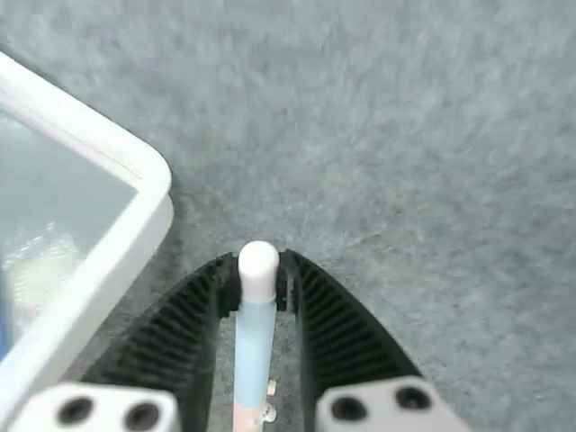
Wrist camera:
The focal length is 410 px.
Range to the white cap at [258, 268]? Tell me briefly. The white cap at [258, 268] appears at a camera distance of 4.9 inches.
What's the camera's distance to pixel [121, 258]? Tell me briefly. Seen from the camera, pixel [121, 258] lies at a depth of 6.9 inches.
What's the camera-distance offset of pixel [517, 211] beyond pixel [312, 309]? Tell me briefly. In this image, pixel [517, 211] is behind pixel [312, 309] by roughly 3.2 inches.
How far is pixel [344, 332] from where the picture was taken? Tell me briefly. The distance between the lens and pixel [344, 332] is 3.8 inches.
For this image, determine the depth of pixel [544, 345]. Tell me briefly. The depth of pixel [544, 345] is 8.0 inches.
